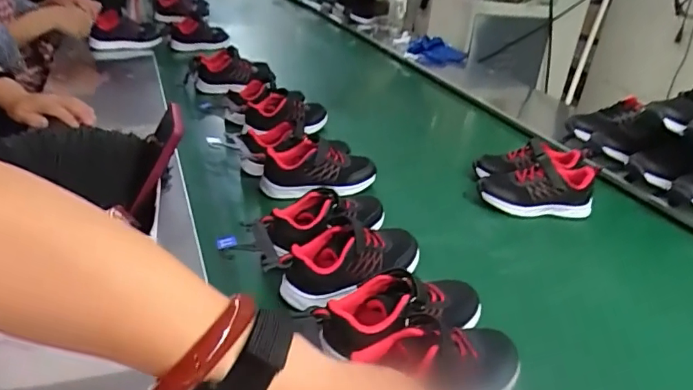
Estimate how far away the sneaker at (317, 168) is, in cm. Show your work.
Opposite edges: (260, 177), (377, 169)
Actual size across the line of sight ≈ 19.7 cm
Size in the image = √((377 − 260)² + (177 − 169)²) = 117 px
Focal length ≈ 510 px
Distance from the camera = focal length × actual size / size in the image = 510 × 19.7 / 117 = 85.9 cm
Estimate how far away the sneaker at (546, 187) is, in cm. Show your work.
Opposite edges: (478, 183), (593, 186)
Actual size across the line of sight ≈ 19.3 cm
Size in the image = √((593 − 478)² + (186 − 183)²) = 115 px
Distance from the camera = focal length × actual size / size in the image = 510 × 19.3 / 115 = 85.6 cm
